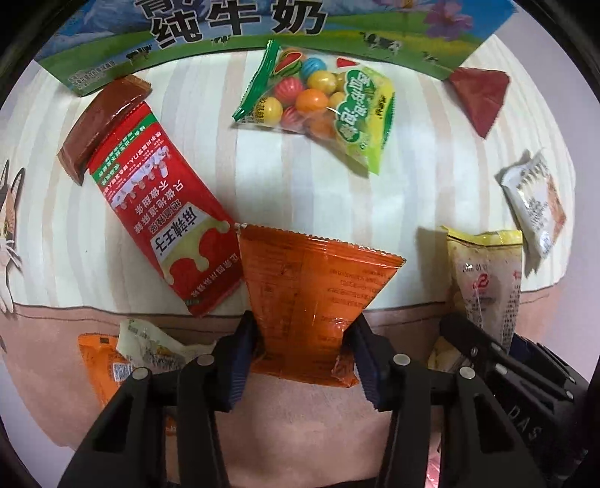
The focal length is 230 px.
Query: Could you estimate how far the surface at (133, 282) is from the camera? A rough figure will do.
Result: Approximately 13 cm.
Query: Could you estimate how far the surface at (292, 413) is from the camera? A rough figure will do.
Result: Approximately 13 cm.
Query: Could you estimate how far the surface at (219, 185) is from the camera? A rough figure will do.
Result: Approximately 13 cm.
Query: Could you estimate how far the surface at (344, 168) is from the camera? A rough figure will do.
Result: Approximately 14 cm.
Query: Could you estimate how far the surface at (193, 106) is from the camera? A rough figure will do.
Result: Approximately 12 cm.
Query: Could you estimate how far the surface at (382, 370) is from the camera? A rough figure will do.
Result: Approximately 7 cm.
